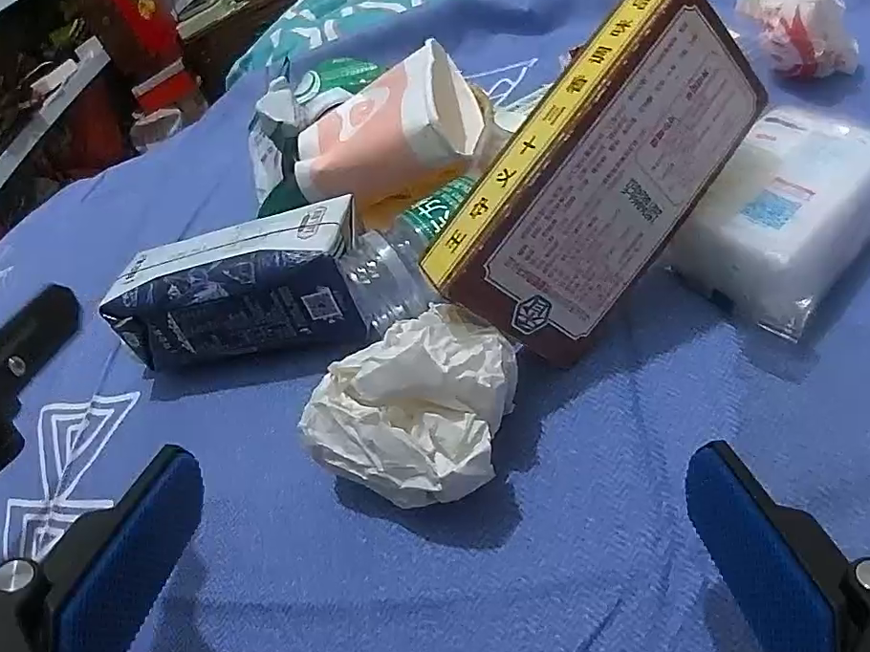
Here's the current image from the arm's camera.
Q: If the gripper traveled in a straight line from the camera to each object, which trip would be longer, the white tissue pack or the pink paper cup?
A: The pink paper cup
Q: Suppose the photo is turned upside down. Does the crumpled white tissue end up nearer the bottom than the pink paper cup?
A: No
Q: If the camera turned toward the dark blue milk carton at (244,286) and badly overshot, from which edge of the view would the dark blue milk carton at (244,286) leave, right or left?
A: Right
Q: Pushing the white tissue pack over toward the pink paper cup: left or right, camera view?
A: Left
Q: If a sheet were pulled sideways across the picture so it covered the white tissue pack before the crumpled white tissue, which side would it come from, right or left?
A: Right
